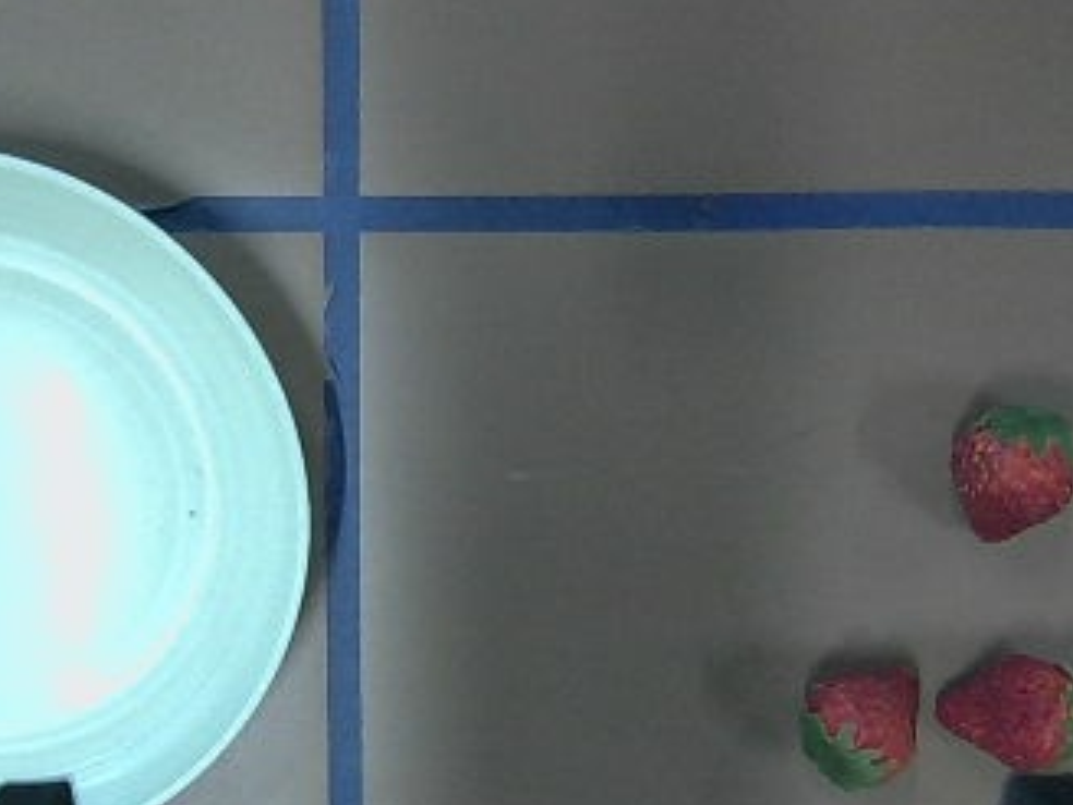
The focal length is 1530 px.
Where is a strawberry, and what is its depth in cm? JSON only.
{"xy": [1012, 456], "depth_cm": 39.8}
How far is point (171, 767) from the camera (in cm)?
42.8
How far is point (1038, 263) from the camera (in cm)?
41.4
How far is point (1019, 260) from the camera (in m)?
0.414
